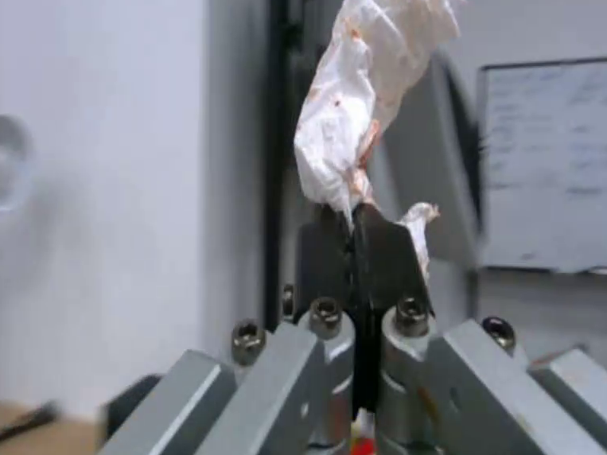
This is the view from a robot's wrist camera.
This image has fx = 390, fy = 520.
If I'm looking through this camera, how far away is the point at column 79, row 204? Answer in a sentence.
The point at column 79, row 204 has a depth from the camera of 0.80 m.
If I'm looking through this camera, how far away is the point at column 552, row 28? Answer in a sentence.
The point at column 552, row 28 has a depth from the camera of 2.17 m.
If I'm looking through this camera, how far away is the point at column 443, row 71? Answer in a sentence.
The point at column 443, row 71 has a depth from the camera of 1.32 m.
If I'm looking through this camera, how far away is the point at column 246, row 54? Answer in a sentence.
The point at column 246, row 54 has a depth from the camera of 0.83 m.
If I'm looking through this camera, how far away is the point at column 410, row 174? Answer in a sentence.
The point at column 410, row 174 has a depth from the camera of 1.64 m.
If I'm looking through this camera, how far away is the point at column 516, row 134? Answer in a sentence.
The point at column 516, row 134 has a depth from the camera of 2.34 m.
